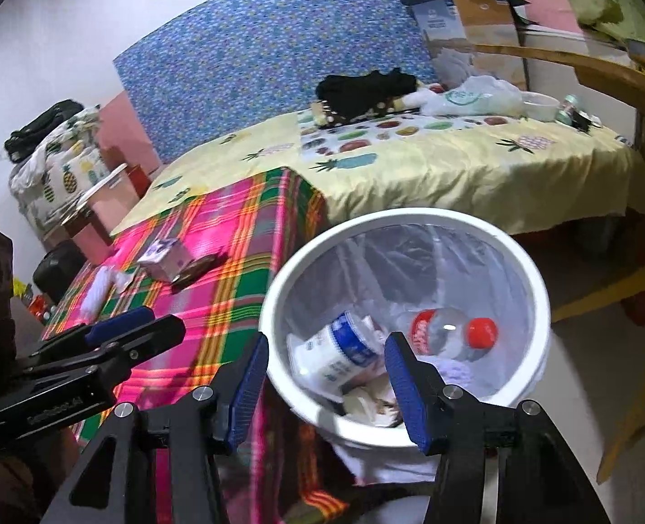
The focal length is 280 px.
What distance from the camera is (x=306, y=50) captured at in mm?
1071

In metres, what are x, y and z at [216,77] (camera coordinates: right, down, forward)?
(-0.548, -0.961, 1.133)

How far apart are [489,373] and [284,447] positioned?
0.585ft

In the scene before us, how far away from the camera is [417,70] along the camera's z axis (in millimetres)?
1115

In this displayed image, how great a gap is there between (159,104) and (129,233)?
3.761ft

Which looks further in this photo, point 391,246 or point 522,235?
point 522,235

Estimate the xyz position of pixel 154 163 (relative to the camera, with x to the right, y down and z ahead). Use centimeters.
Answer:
(-102.1, -60.8, 140.0)

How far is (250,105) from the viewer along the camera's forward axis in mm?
1253

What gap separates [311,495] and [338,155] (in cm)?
71.4

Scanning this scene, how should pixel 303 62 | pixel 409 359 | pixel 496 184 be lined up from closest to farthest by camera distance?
pixel 409 359
pixel 496 184
pixel 303 62

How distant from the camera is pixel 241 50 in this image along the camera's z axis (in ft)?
3.451

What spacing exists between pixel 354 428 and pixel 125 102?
185.4 centimetres

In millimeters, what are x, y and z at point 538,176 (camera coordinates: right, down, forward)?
(477, -194, 458)

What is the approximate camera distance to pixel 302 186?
1.619 feet

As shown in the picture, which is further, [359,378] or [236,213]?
[236,213]

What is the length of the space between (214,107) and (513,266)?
1.524 meters

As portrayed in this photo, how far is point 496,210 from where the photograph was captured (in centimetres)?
52.2

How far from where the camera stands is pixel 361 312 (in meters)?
0.339

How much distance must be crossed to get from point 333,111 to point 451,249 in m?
0.894

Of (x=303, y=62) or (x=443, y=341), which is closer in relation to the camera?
(x=443, y=341)

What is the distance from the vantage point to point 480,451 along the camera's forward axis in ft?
0.160

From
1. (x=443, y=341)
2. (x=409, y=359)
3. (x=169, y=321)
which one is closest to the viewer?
(x=409, y=359)

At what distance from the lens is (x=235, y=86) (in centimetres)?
117.8
